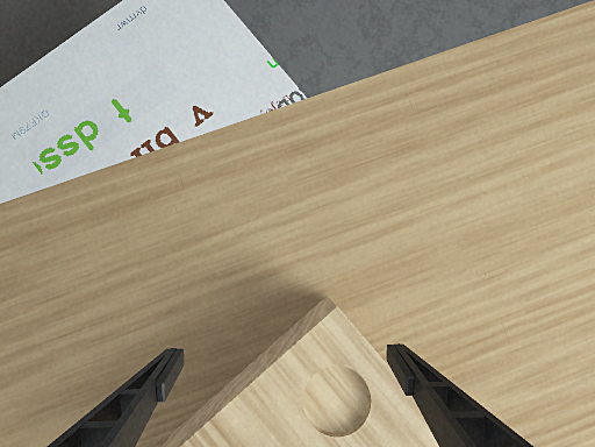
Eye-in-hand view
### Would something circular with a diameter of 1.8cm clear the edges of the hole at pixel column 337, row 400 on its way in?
yep

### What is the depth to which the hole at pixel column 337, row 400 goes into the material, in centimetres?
0.5

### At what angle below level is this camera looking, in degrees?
84

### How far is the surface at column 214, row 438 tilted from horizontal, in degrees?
0

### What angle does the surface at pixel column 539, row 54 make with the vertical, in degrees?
90

